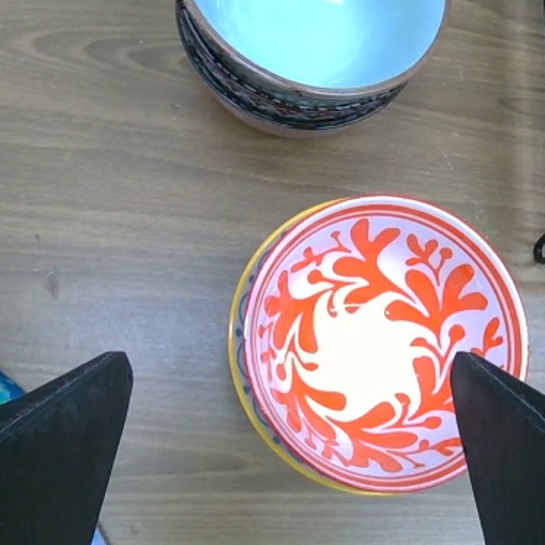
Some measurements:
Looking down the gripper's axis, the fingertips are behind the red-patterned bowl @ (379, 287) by 9.1 centimeters.
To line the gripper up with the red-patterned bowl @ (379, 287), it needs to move 3.7 centimeters to the right.
